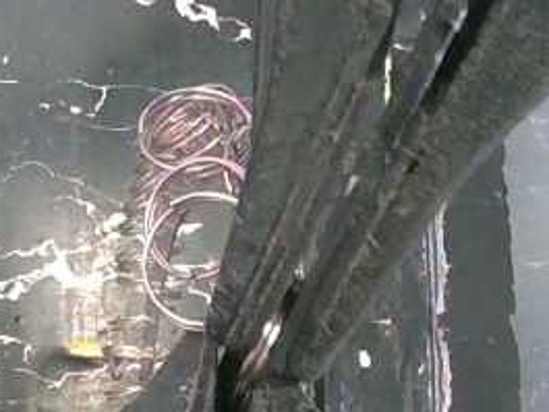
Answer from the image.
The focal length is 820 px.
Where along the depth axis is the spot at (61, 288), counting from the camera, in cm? 33.9 cm.
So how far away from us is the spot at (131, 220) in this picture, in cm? 35.9 cm.
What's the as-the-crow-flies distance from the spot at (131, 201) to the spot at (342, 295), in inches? 10.4 in.
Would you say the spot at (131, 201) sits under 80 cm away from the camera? Yes.
